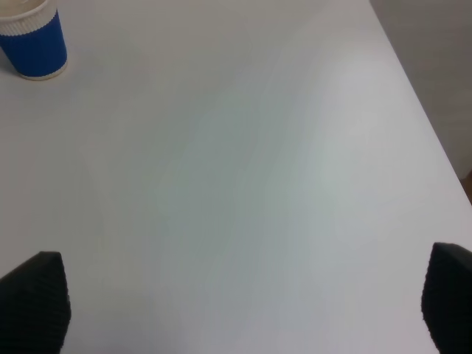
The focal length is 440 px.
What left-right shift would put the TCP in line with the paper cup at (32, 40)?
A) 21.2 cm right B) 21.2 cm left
B

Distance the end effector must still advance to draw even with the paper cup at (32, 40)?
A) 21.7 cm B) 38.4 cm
B

